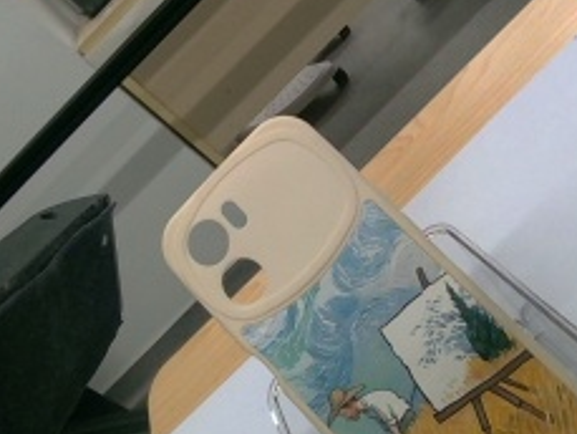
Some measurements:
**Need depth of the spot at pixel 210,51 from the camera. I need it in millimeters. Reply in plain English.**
The depth of the spot at pixel 210,51 is 1285 millimeters.

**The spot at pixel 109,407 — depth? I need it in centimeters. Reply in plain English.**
The depth of the spot at pixel 109,407 is 130.5 centimeters.

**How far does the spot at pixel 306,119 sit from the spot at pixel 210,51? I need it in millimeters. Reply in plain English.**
The straight-line distance between the spot at pixel 210,51 and the spot at pixel 306,119 is 663 millimeters.

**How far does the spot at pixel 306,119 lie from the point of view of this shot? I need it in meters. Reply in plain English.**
The distance between the lens and the spot at pixel 306,119 is 1.898 meters.

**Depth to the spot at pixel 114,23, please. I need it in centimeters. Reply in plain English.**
Seen from the camera, the spot at pixel 114,23 lies at a depth of 116.0 centimeters.

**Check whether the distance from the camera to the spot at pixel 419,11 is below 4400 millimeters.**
yes

